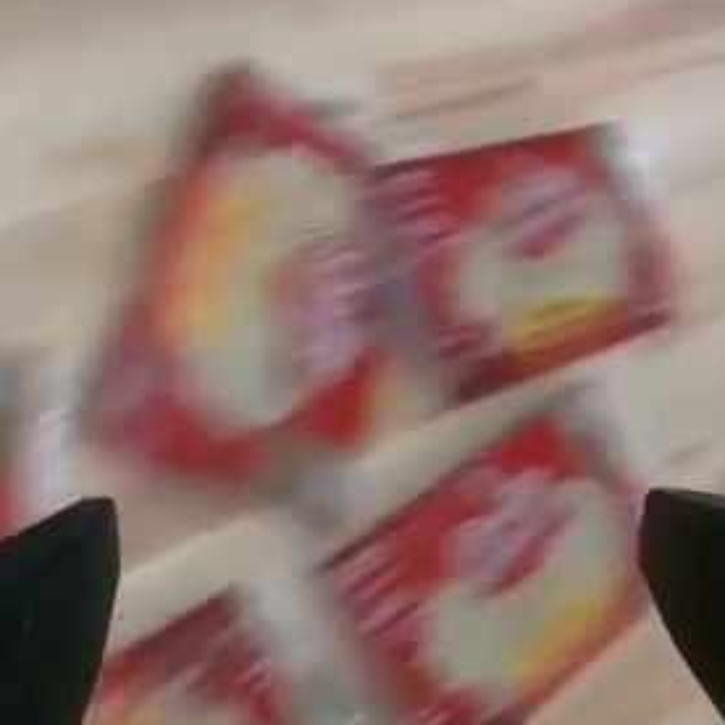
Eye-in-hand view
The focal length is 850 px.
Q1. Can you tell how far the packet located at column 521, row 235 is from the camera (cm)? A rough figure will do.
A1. 39 centimeters

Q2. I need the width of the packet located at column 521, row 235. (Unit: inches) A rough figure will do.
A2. 4 inches

